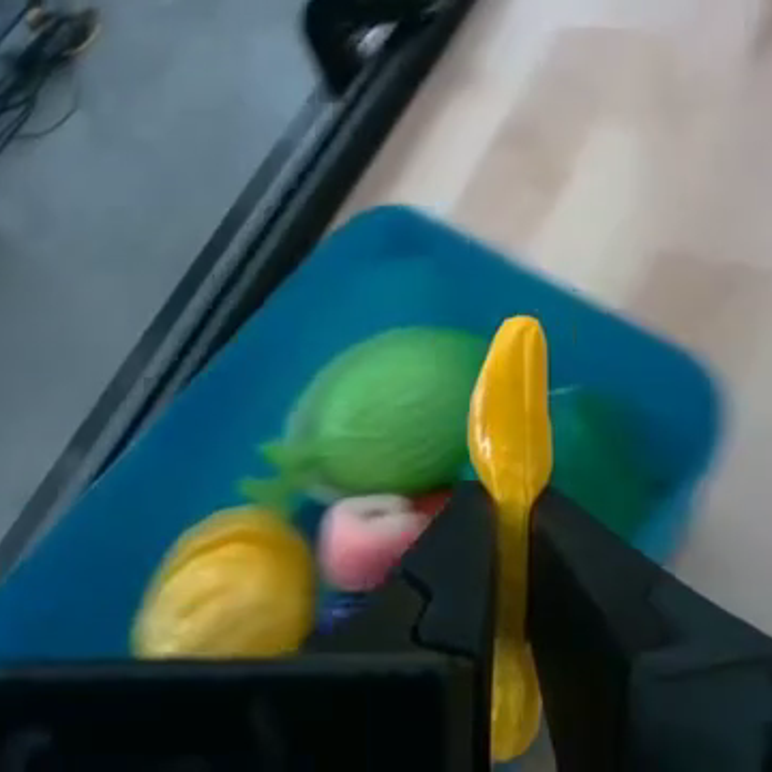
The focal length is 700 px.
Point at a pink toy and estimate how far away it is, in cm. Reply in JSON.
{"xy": [372, 524], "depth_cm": 18.9}
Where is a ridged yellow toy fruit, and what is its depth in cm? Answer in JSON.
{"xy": [232, 588], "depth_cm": 18.9}
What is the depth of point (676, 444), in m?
0.173
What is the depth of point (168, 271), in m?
1.694
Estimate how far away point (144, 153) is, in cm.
198.0
